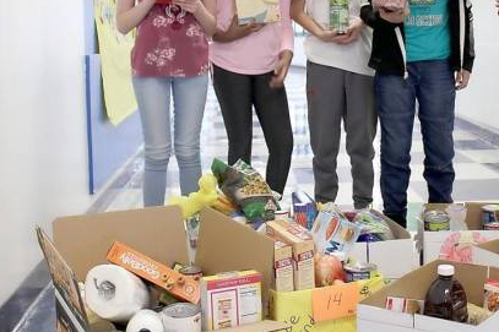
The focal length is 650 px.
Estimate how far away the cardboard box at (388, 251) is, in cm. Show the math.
Edge pixels: (358, 241), (409, 272)
Physical span ≈ 14.8 cm
Span in the image = sqrt((409 - 358)^2 + (272 - 241)^2) = 60 px
Distance from the camera = focal length * physical span / span in the image = 650 * 14.8 / 60 = 160.3 cm
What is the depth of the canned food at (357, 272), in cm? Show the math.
Edge pixels: (342, 271), (377, 271)
Physical span ≈ 7.5 cm
Span in the image = 377 - 342 = 35 px
Distance from the camera = focal length * physical span / span in the image = 650 * 7.5 / 35 = 139.3 cm
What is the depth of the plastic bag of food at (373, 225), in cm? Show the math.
Edge pixels: (358, 236), (394, 236)
Physical span ≈ 9.5 cm
Span in the image = 394 - 358 = 36 px
Distance from the camera = focal length * physical span / span in the image = 650 * 9.5 / 36 = 171.5 cm
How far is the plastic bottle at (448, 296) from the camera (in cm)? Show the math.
Edge pixels: (446, 263), (446, 319)
Physical span ≈ 10.6 cm
Span in the image = 319 - 263 = 56 px
Distance from the camera = focal length * physical span / span in the image = 650 * 10.6 / 56 = 123.0 cm
